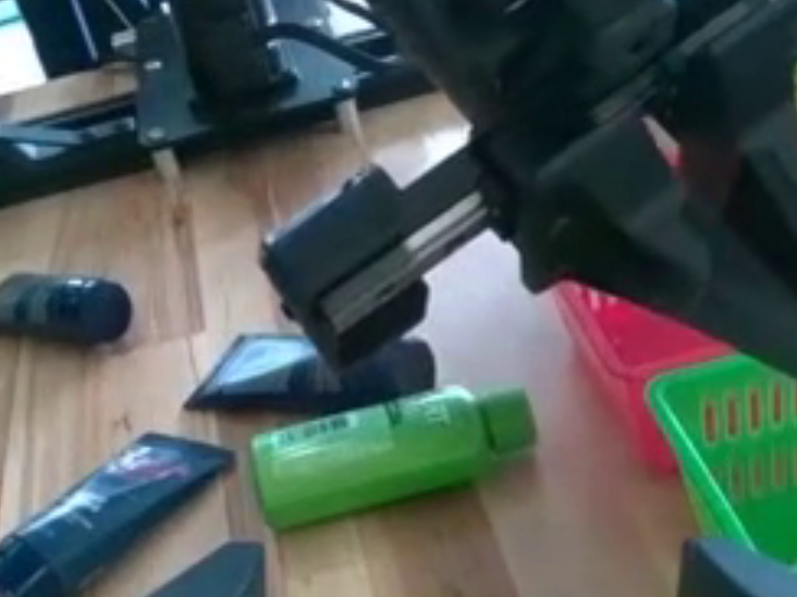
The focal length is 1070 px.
I'm curious how wide the green bottle near <351, 461> is. Answer in cm. Reply in plain English. A grasp on the green bottle near <351, 461> requires a jaw opening of about 3.2 cm.
Report the longest visible dimension of the green bottle near <351, 461>. Answer in cm. Reply in plain English. Tip to tip, the green bottle near <351, 461> measures about 9.5 cm.
What depth would a depth sensor at the camera report for the green bottle near <351, 461>? Answer in cm. Reply in plain English. The green bottle near <351, 461> sits 35.5 cm from the camera.
